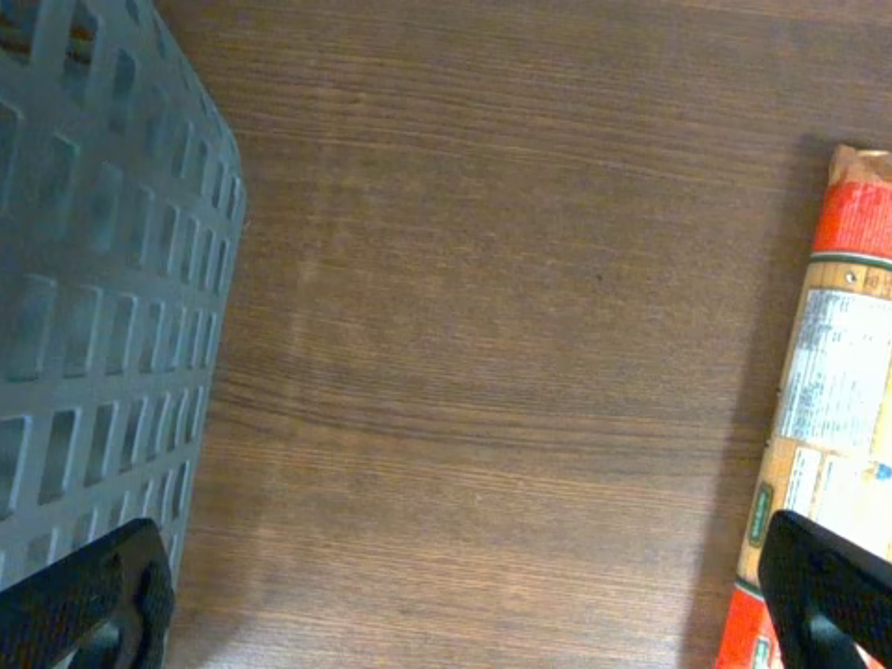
In the approach direction, what's the distance between the fingertips and the grey slotted basket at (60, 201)? I need it in inches.

Approx. 4.2in

which way to nudge the arm for the grey slotted basket, left or right

Left

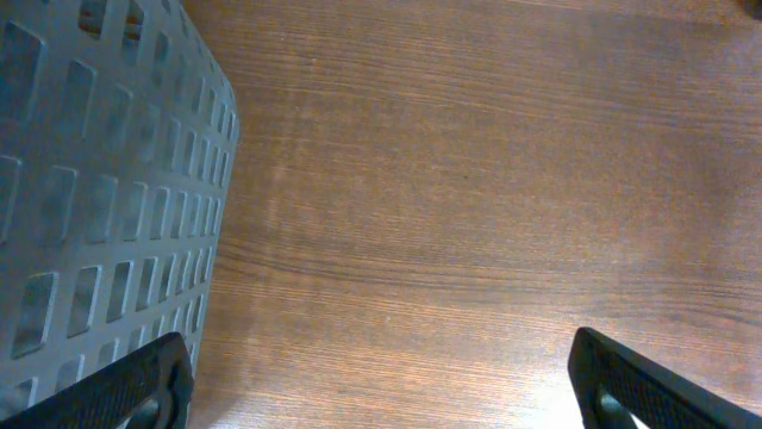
In the approach direction, what's the distance between the fingertips and the grey slotted basket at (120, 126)? I need it in inches.

Approx. 4.2in

which way to nudge the arm for the grey slotted basket, left or right

Left

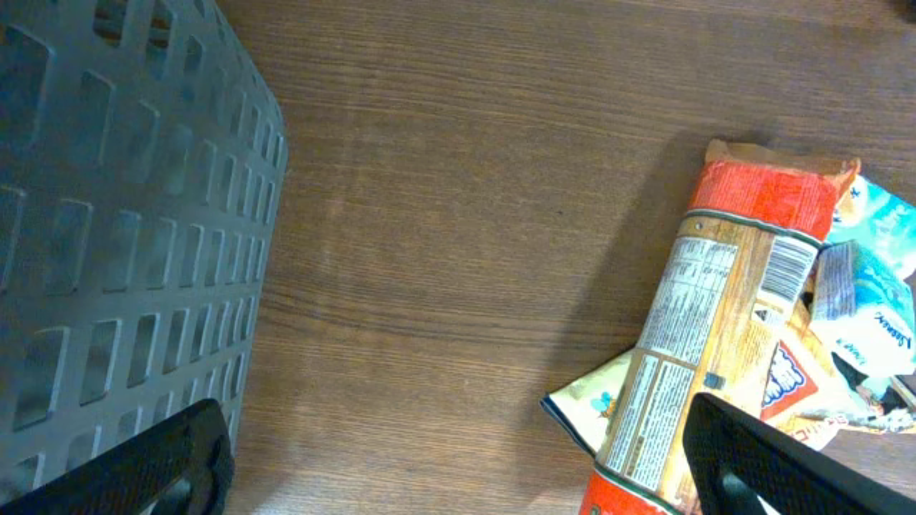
In the approach direction, what's the distance between the fingertips and the grey basket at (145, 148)? I need it in inches.

Approx. 3.8in

which way to nudge the arm for the grey basket, left or right

Left

